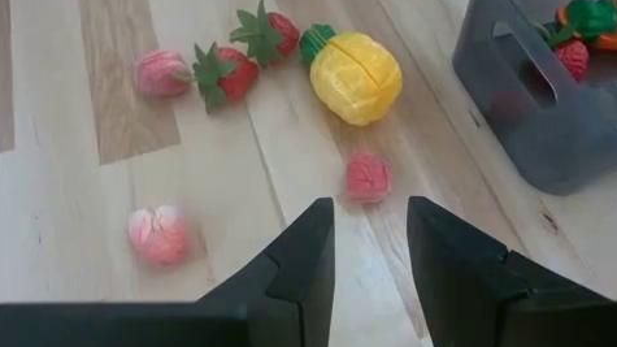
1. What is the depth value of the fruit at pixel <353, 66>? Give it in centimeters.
Depth: 23.6 centimeters.
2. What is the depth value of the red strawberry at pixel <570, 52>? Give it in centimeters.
Depth: 27.7 centimeters.
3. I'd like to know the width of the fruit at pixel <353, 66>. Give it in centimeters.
Probably around 4.6 centimeters.
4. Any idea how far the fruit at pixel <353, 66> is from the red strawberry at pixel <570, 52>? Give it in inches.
About 6.0 inches, straight-line.
